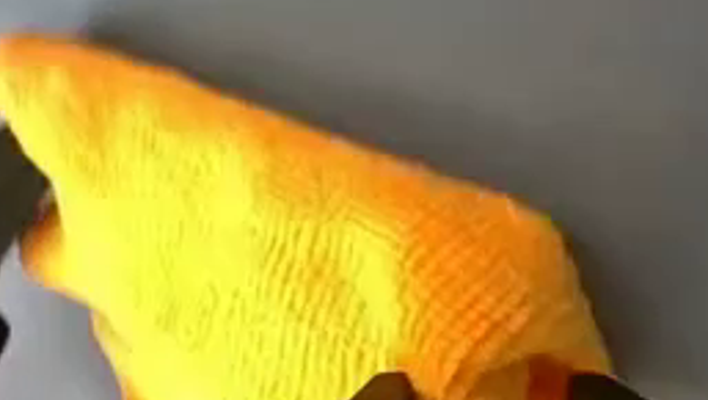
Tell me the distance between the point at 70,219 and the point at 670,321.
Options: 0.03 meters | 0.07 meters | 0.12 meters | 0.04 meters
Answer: 0.12 meters
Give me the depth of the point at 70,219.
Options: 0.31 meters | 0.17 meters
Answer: 0.17 meters
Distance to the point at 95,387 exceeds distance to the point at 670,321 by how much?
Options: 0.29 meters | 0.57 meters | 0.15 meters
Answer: 0.15 meters
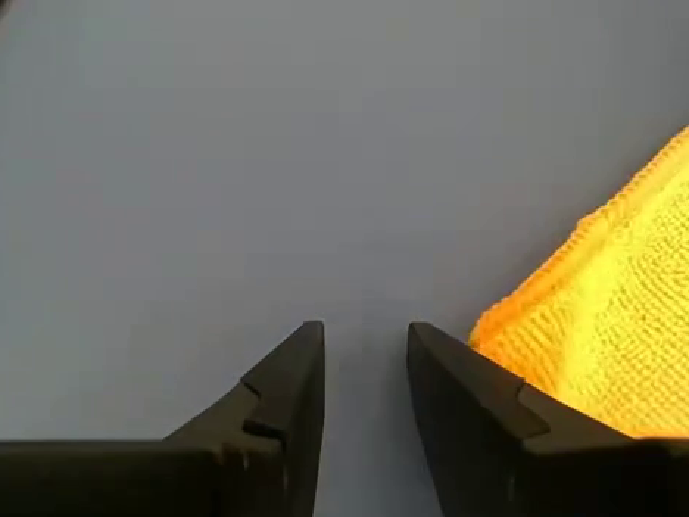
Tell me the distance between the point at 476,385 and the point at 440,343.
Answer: 0.02 meters.
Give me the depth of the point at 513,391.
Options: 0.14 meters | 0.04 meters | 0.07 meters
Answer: 0.07 meters
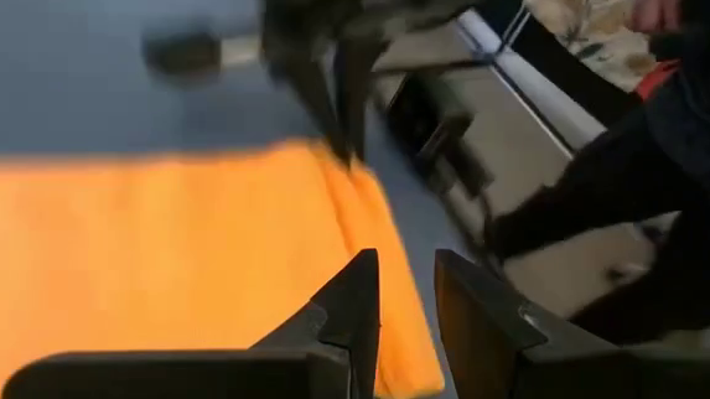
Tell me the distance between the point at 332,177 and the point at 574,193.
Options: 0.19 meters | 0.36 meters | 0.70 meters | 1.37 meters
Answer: 0.70 meters
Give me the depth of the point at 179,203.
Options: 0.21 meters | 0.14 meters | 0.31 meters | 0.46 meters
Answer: 0.21 meters
